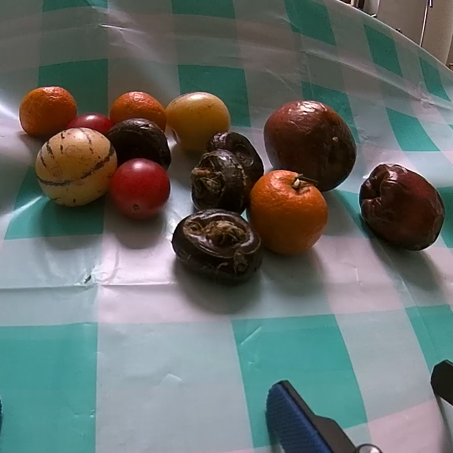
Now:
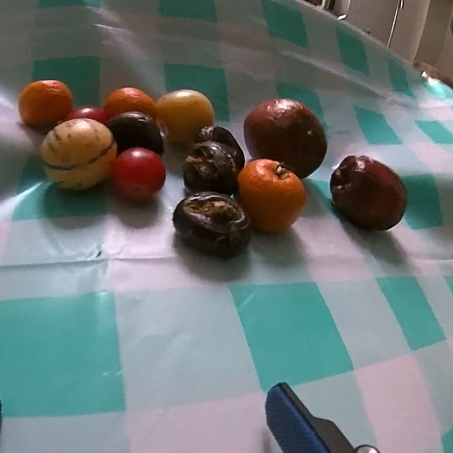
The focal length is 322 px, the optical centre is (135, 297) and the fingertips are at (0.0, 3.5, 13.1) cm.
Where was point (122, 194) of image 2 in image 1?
[121, 210]
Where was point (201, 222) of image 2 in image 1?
[201, 246]
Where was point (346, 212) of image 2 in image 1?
[376, 229]
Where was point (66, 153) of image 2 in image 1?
[58, 168]
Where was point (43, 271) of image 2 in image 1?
[29, 296]
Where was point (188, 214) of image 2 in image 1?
[187, 236]
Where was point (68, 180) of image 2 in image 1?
[63, 196]
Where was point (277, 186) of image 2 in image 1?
[293, 202]
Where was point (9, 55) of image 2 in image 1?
[14, 62]
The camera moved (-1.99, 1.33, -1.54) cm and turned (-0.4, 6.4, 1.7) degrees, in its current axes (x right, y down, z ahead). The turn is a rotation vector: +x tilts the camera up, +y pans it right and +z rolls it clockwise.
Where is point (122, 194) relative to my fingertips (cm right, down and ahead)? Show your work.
Same point in image 1: (121, 210)
Lens distortion: small
With the camera's turn undone = (121, 210) rotated by (0.4, -6.4, -1.7) degrees = (82, 208)
Shift in x = 82 - 122 = -40 px
Pixels from centre = 82 - 135 = -53 px
Depth = (focal length · move right - pixels from centre · move ahead) / shift = (322 · (-1.99) - (-53) · (-1.54)) / (-40) = (-640.78 - 81.62) / (-40) = -722.4 / (-40) = 18.1 cm
Right of the camera ≈ -0.7 cm
Down from the camera ≈ -6.0 cm
Offset = (right, down, depth) - fingertips = (-0.7, -6.0, 18.1) - (0.0, 3.5, 13.1) = (-0.7, -9.5, 5.0) cm
Would the fingertips close on that exact spot? no
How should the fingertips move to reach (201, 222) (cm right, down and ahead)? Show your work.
Same point in image 1: (201, 246)
Lens distortion: small
With the camera's turn undone = (201, 246) rotated by (0.4, -6.4, -1.7) degrees = (163, 243)
Shift in x = 163 - 201 = -38 px
Pixels from centre = 163 - 135 = 28 px
Depth = (focal length · move right - pixels from centre · move ahead) / shift = (322 · (-1.99) - 28 · (-1.54)) / (-38) = (-640.78 - (-43.12)) / (-38) = -597.66 / (-38) = 15.7 cm
Right of the camera ≈ 3.3 cm
Down from the camera ≈ -3.8 cm
Offset = (right, down, depth) - fingertips = (3.3, -3.8, 15.7) - (0.0, 3.5, 13.1) = (3.3, -7.3, 2.6) cm
Would the fingertips close on that exact spot? no
